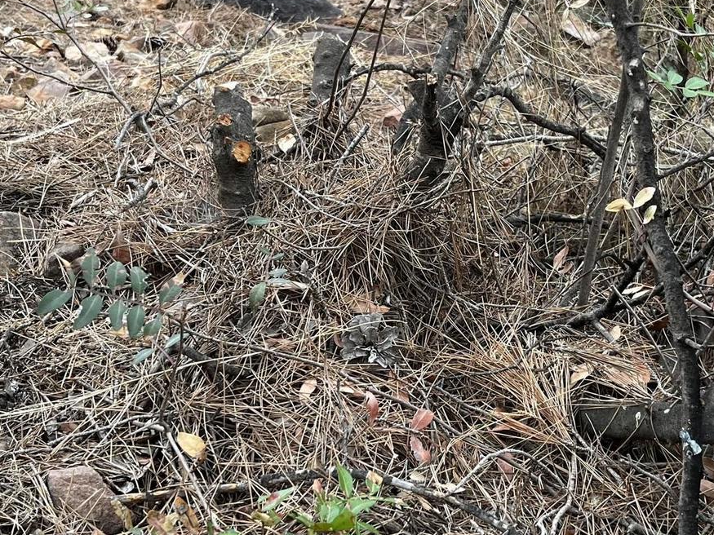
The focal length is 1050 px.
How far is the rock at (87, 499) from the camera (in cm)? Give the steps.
Edge pixels: (47, 473), (129, 516)
Real span ≈ 15.9 cm
Span in the image = √((129 - 47)² + (516 - 473)²) = 93 px
Distance from the camera = focal length × real span / span in the image = 1050 × 15.9 / 93 = 179.5 cm
